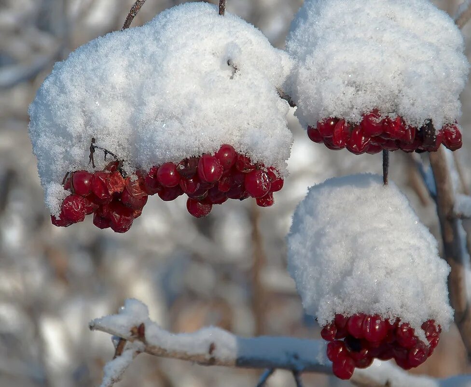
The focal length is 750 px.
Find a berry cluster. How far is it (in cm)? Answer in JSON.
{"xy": [169, 184], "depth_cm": 26.9}
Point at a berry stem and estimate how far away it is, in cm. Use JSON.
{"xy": [385, 166], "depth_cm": 32.2}
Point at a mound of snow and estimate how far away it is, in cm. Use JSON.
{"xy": [162, 97], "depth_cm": 27.1}
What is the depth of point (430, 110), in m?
0.28
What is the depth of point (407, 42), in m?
0.28
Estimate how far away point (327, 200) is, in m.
0.34
